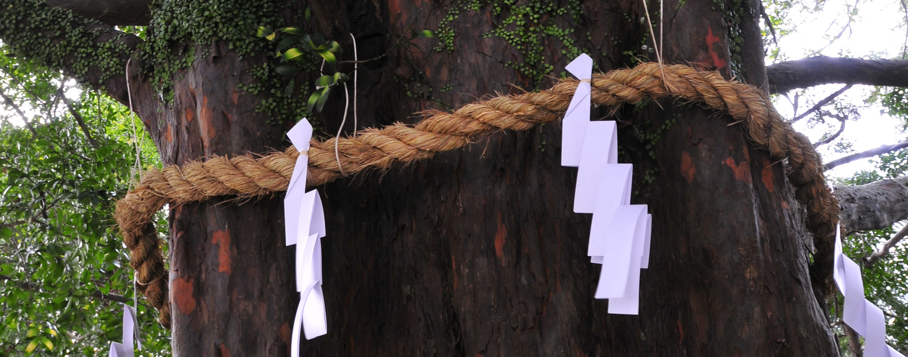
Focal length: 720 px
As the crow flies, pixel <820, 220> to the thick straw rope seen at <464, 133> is 3 feet.
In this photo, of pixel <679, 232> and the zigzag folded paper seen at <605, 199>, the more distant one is pixel <679, 232>.
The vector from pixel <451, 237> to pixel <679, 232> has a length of 2 feet.
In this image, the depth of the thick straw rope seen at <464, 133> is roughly 5 feet.
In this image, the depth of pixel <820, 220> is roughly 6 feet.
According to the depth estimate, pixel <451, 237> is 6 feet from the camera.
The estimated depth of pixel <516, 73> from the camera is 6 feet.
